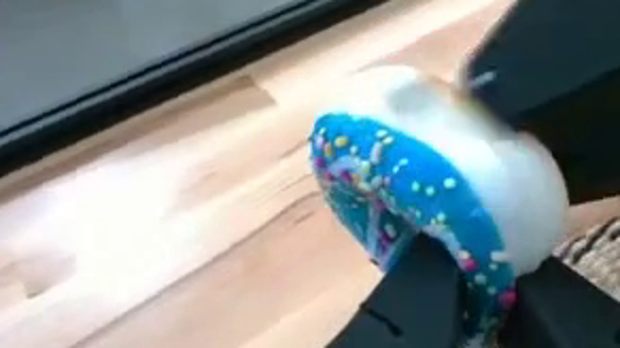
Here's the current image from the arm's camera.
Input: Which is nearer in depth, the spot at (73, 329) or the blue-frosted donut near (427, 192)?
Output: Looking at the spot at (73, 329) and the blue-frosted donut near (427, 192), the camera sits closer to the blue-frosted donut near (427, 192).
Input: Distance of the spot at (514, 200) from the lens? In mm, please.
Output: The spot at (514, 200) has a depth from the camera of 85 millimeters.
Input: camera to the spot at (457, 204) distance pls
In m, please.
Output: Looking through the camera, the spot at (457, 204) is about 0.086 meters away.
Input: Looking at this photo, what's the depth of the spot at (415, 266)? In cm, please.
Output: Seen from the camera, the spot at (415, 266) lies at a depth of 8.9 centimeters.
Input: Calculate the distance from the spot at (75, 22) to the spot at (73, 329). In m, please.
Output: The segment joining the spot at (75, 22) and the spot at (73, 329) has a length of 2.157 meters.
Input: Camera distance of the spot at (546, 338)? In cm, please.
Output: Looking through the camera, the spot at (546, 338) is about 7.1 centimeters away.
